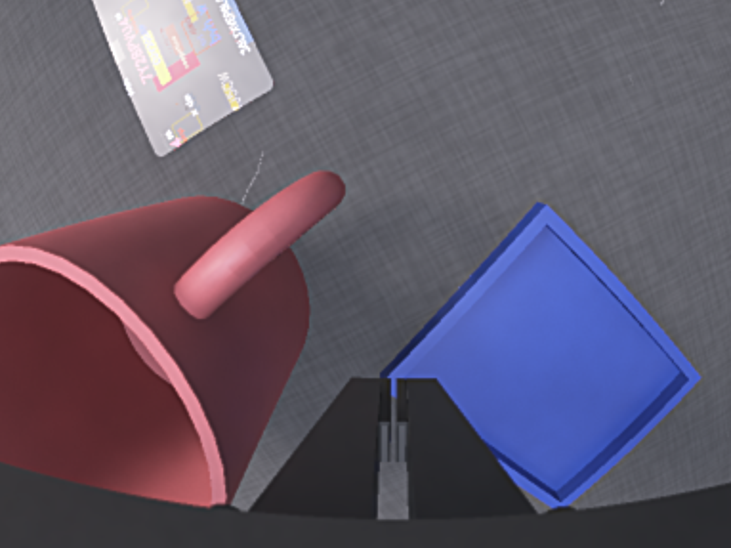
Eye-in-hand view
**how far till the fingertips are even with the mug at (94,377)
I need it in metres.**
About 0.040 m.

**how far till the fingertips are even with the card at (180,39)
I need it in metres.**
About 0.072 m.

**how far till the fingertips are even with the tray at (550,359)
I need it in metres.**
About 0.071 m.

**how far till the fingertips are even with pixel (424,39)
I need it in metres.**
About 0.072 m.

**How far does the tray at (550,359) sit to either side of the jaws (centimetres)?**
Right 6.3 cm.

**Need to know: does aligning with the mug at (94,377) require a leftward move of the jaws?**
Yes.

